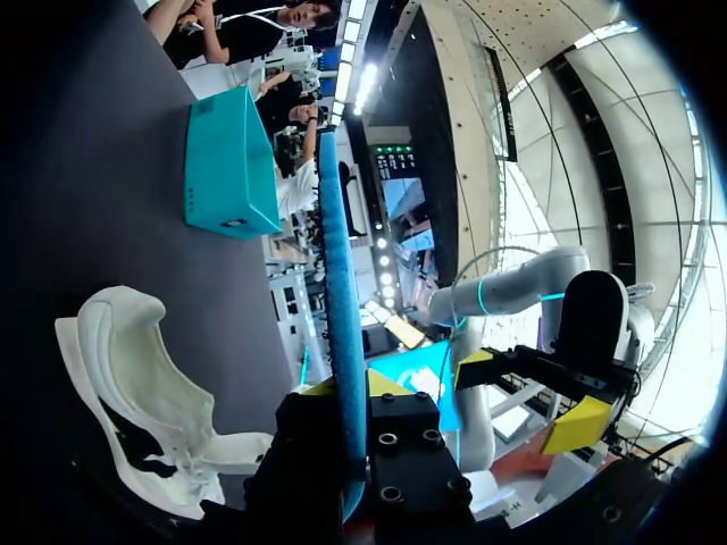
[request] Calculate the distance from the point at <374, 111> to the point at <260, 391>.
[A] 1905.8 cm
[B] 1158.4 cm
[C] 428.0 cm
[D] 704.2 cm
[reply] D
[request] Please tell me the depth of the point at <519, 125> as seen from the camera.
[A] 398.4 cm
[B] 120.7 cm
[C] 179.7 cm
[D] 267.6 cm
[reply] A
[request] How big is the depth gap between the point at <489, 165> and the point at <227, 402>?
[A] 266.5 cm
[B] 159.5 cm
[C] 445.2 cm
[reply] C
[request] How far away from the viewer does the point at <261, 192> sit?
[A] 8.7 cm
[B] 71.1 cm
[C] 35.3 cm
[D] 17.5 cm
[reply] B
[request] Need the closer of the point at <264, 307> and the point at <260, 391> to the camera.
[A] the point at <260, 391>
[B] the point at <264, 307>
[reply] A
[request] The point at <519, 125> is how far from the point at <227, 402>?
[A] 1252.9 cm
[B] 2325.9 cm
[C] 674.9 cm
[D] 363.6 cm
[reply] C
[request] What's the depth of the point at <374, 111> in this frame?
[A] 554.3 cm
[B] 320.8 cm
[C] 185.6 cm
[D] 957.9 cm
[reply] A
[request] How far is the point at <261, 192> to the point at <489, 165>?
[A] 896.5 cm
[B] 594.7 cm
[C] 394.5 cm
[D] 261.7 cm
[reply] B
